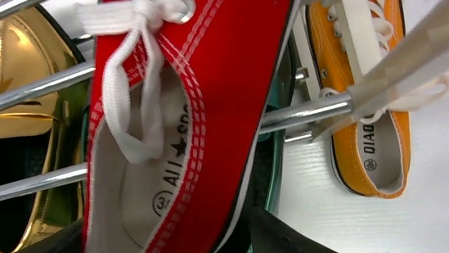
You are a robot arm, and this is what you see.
the depth move for the orange shoe seen at [371, 149] to reach the red shoe seen at [172, 146], relative to the camera, is closer
To be horizontally centred in the photo, the orange shoe seen at [371, 149] would need to move left.
To place the red shoe seen at [172, 146] at the orange shoe seen at [371, 149], the robot would have to move it horizontally to the right in the image.
